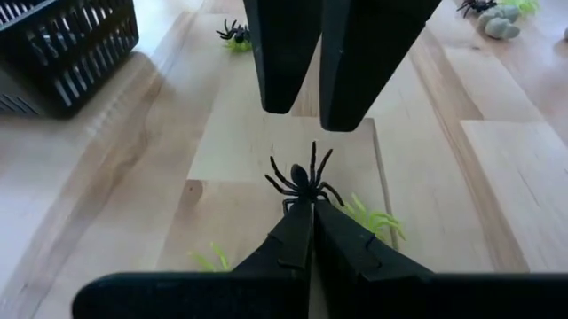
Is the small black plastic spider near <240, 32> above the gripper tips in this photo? yes
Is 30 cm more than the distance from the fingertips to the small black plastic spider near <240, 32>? yes
